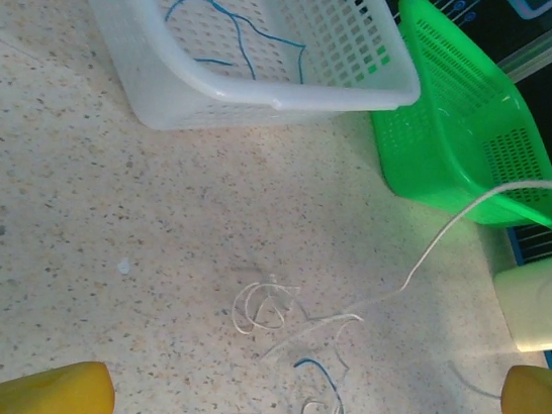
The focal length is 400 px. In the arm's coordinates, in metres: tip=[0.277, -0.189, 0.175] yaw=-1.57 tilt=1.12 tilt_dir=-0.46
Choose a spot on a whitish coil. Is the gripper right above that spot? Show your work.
Whitish coil: at (264, 307)
Where the gripper would land: (96, 411)
Error right in the picture ≈ 0.102 m
Error up in the picture ≈ 0.077 m
Picture right, in the arm's axes = (cos(yaw), sin(yaw)) = (cos(-1.57), sin(-1.57)) = (0.001, -1.000)
Picture up, in the arm's axes = (-sin(yaw), cos(yaw)) = (1.000, 0.001)
Move = error right × picture right + error up × picture up = 0.102 × (0.001, -1.000) + 0.077 × (1.000, 0.001) = (0.077, -0.102) m
Target = tip + move = (0.277, -0.189) + (0.077, -0.102) = (0.354, -0.291) m
Length of the move = √(0.077² + (-0.102)²) = 0.128 m
Lined up (within 0.02 m)? 0.128 ≥ 0.02, so no
